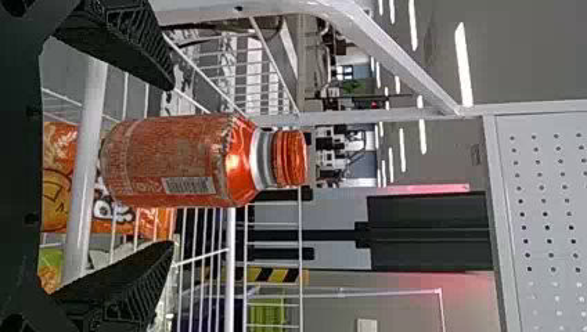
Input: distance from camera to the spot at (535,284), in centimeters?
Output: 34.9 centimeters.
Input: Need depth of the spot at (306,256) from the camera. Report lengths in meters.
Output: 1.537 meters.
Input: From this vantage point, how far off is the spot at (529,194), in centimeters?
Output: 36.4 centimeters.
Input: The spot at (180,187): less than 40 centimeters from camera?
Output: Yes.
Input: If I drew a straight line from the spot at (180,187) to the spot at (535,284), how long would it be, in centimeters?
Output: 40.9 centimeters.
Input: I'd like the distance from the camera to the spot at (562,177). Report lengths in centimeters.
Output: 36.1 centimeters.
